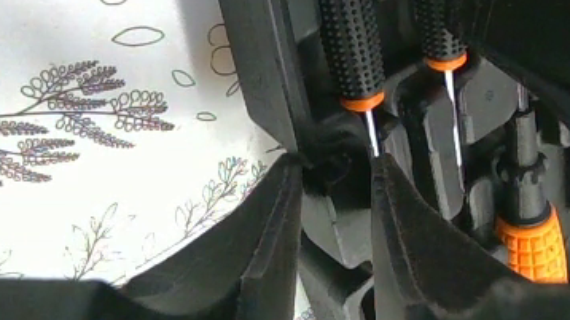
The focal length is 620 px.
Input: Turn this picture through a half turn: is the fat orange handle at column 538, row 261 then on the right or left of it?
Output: left
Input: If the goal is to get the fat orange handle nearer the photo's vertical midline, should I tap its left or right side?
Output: right
